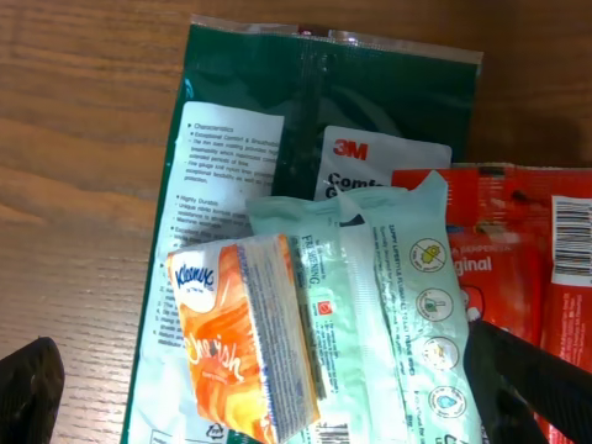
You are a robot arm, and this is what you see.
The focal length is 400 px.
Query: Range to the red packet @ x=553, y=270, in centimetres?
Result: It's 15.9 cm away.
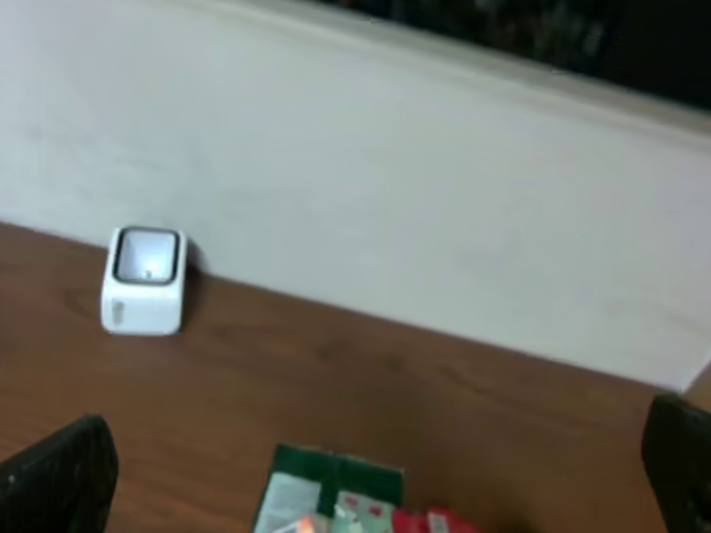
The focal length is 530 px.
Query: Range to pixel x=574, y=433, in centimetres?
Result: It's 67.2 cm away.
